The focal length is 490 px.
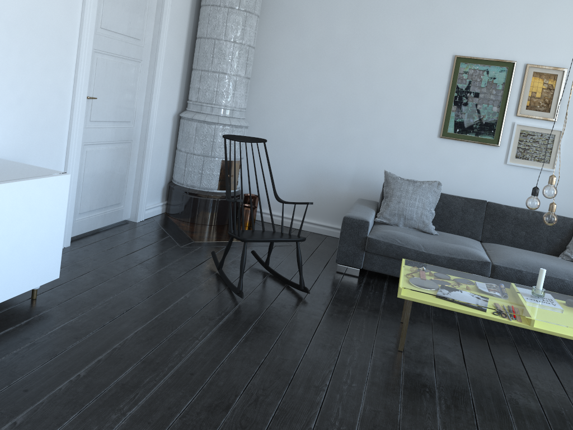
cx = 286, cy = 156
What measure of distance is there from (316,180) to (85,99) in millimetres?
2528

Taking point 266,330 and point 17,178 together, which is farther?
point 17,178

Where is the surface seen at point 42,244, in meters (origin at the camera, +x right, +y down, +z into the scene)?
(-1.32, 0.48, 2.66)

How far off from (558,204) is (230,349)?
11.8 ft

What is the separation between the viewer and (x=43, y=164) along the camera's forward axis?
335 centimetres

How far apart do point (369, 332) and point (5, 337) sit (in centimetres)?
199

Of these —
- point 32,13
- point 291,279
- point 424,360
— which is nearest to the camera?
point 424,360

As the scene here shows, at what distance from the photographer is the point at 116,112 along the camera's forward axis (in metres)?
4.13

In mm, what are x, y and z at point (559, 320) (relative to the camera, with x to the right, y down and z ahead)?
(5520, 3316, 9950)

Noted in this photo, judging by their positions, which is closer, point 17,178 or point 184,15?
point 184,15

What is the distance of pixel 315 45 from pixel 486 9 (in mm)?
1686

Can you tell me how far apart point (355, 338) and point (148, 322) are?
1.21 m

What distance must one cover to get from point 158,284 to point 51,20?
185cm

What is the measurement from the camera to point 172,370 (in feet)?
7.57

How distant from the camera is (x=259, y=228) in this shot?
5.09m

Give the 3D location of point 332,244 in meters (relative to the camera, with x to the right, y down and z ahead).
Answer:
(0.45, 0.88, 4.91)

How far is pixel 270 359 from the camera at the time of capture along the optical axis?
8.34 feet

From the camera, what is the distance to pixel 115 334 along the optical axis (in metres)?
2.55

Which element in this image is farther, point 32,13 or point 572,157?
point 572,157

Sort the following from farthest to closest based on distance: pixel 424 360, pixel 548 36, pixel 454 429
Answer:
pixel 548 36 > pixel 424 360 > pixel 454 429

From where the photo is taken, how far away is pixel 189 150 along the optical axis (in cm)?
488

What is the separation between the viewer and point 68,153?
3540mm

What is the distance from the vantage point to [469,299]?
10610 millimetres
